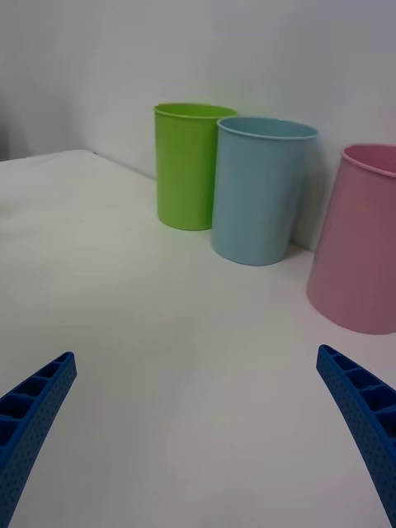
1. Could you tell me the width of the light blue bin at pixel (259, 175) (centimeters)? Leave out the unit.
14.3
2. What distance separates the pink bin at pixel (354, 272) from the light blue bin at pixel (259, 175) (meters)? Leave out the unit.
0.199
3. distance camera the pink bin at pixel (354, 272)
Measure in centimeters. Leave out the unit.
42.4
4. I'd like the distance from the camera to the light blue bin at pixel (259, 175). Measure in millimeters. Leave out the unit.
497
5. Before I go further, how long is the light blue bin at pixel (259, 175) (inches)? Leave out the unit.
10.4
